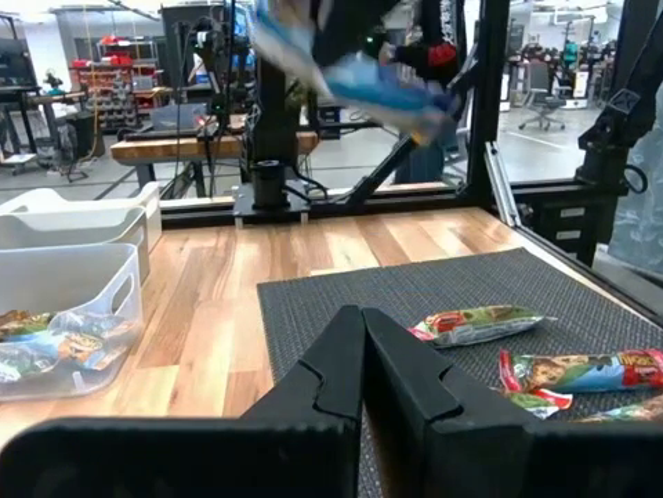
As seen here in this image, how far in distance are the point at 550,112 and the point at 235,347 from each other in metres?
4.75

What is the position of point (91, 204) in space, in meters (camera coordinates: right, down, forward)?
(-0.340, -0.064, 0.627)

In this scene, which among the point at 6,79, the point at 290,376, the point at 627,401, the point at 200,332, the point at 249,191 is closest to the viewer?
the point at 290,376

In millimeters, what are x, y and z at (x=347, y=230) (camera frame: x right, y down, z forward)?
(25, -30, 718)

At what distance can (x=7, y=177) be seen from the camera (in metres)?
4.46

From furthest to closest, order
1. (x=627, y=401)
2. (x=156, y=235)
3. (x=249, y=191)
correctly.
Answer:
(x=249, y=191)
(x=156, y=235)
(x=627, y=401)

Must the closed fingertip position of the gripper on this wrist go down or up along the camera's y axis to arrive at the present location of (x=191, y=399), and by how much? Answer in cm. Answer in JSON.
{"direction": "down", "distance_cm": 10.0}

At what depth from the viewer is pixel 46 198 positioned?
2.210ft

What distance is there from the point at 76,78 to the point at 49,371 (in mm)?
4493

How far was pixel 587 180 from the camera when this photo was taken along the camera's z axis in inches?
32.59

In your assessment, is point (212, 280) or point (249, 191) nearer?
point (212, 280)

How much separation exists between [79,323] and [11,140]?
501.1cm

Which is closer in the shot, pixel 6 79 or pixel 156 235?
pixel 156 235

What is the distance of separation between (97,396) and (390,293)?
0.31 meters

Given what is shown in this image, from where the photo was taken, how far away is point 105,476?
34 mm

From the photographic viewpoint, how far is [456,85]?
73.5 cm

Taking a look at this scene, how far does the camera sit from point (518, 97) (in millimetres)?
4469

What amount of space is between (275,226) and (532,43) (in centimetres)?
456.0

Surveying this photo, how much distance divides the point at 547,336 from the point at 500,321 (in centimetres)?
4.4

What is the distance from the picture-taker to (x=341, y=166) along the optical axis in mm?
3379

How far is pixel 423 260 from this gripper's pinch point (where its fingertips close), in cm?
49.4

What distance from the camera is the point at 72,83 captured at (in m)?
4.09

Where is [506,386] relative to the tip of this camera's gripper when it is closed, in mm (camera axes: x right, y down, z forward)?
(122, 83, 224)

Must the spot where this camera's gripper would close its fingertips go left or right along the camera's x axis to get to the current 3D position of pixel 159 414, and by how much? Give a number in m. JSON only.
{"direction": "left", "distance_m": 0.141}

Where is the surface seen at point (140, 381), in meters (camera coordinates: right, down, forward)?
(-0.165, 0.113, 0.380)

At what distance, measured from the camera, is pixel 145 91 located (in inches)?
150.23

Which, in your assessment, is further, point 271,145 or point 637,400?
point 271,145
